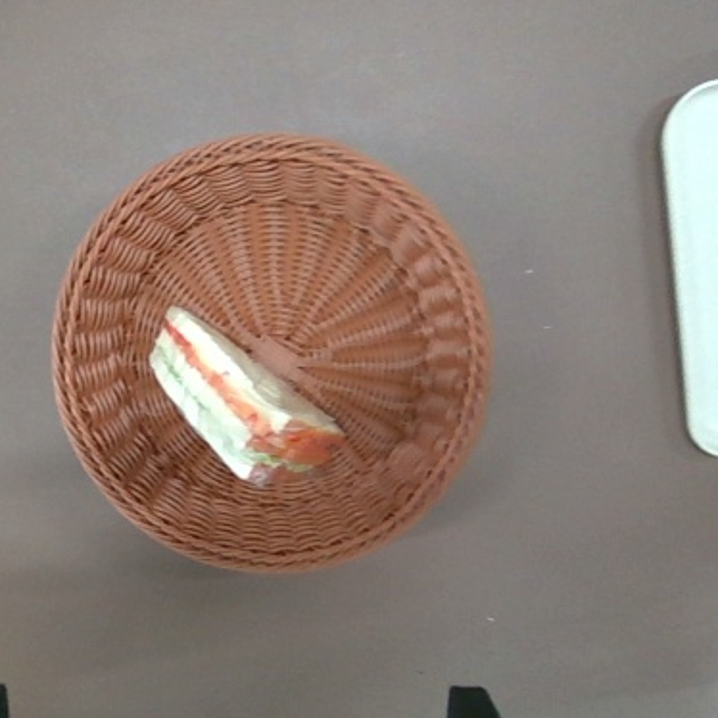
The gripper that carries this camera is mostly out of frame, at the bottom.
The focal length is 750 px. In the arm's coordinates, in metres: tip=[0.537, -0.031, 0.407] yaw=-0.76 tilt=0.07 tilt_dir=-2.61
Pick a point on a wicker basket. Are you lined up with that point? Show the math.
Wicker basket: at (287, 239)
Spot straight below the gripper: (274, 437)
Error right in the picture: about 0.008 m
Error up in the picture: about 0.118 m
Picture right, in the arm's axes = (cos(yaw), sin(yaw)) = (cos(-0.76), sin(-0.76)) = (0.725, -0.689)
Picture up, in the arm's axes = (-sin(yaw), cos(yaw)) = (0.689, 0.725)
Move = error right * picture right + error up * picture up = 0.008 * (0.725, -0.689) + 0.118 * (0.689, 0.725) = (0.087, 0.080) m
Goal = tip + move = (0.537, -0.031) + (0.087, 0.080) = (0.624, 0.049) m
Distance to move = sqrt(0.087^2 + 0.080^2) = 0.118 m
Lined up (within 0.02 m)? 0.118 >= 0.02, so no
